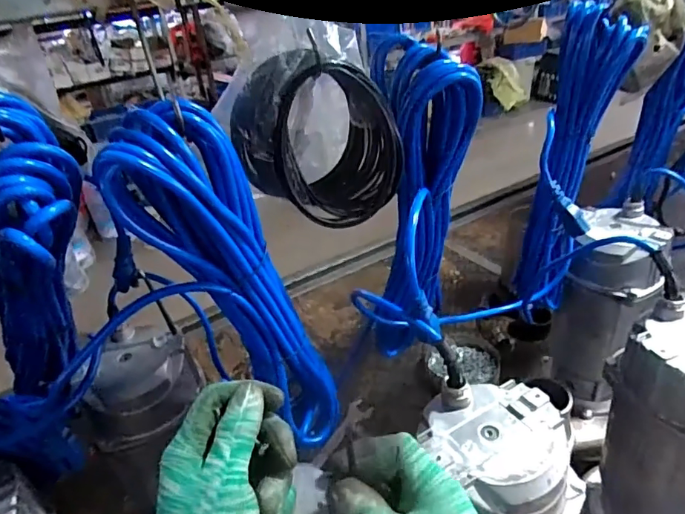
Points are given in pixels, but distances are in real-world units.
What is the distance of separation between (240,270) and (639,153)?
0.626 meters

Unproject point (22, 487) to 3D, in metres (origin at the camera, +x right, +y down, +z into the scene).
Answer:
(-0.269, 0.194, 0.407)

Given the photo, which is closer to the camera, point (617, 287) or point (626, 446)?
point (626, 446)

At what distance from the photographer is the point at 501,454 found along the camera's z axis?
14.92 inches

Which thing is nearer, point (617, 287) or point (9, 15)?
point (9, 15)

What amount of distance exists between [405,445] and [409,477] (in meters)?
0.022

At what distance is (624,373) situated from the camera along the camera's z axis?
19.81 inches

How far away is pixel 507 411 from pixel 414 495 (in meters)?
0.127

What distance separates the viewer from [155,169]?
0.308 meters

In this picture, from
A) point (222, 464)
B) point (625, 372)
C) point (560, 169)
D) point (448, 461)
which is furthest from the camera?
point (560, 169)

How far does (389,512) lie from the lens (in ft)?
1.070

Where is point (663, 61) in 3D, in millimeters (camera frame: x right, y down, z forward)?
(384, -234, 588)

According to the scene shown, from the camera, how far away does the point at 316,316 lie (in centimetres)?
118.3

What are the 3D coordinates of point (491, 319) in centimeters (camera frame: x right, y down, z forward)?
(33.6, 14.2, 110.4)

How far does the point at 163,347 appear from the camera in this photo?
535 millimetres

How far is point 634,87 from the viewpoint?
601 mm

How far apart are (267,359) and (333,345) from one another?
0.676 m

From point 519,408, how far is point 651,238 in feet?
1.148

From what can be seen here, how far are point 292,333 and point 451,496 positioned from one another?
18.5 cm

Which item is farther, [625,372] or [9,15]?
[625,372]

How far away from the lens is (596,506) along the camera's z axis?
617 mm

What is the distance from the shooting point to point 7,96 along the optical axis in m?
0.305

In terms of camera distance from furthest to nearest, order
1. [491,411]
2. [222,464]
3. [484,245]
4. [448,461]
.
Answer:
[484,245] > [491,411] > [448,461] > [222,464]
